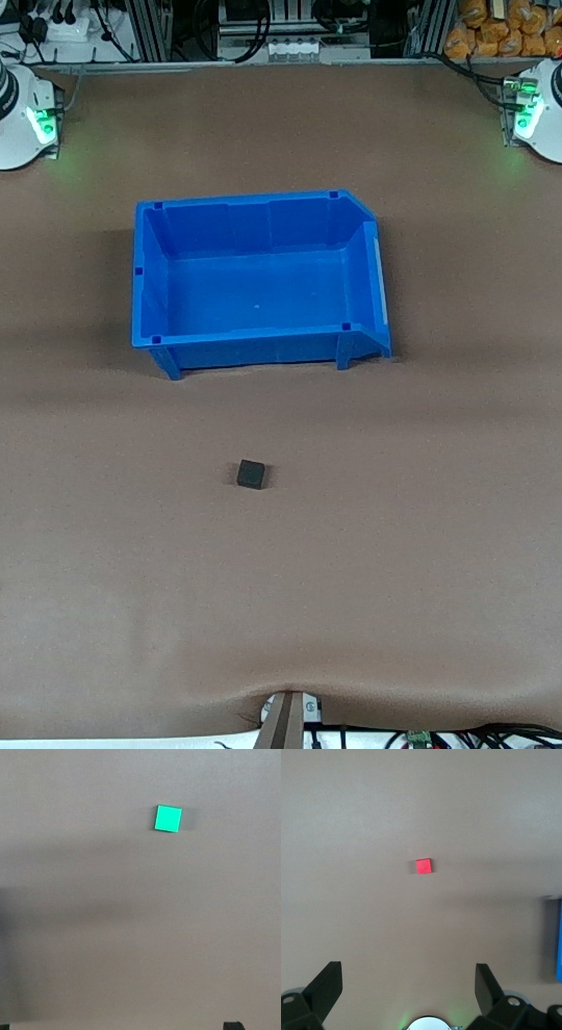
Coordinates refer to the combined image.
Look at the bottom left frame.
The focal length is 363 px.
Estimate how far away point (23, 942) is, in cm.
64.3
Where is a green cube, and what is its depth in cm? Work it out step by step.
Pixel: (168, 819)
Edges: (153, 816), (180, 821)
Span in the image = √((180 - 153)² + (821 - 816)²) = 27 px
Real span ≈ 4.0 cm
Distance from the camera = focal length × real span / span in the image = 363 × 4.0 / 27 = 53.8 cm
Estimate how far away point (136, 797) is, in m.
0.56
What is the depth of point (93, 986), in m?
0.66
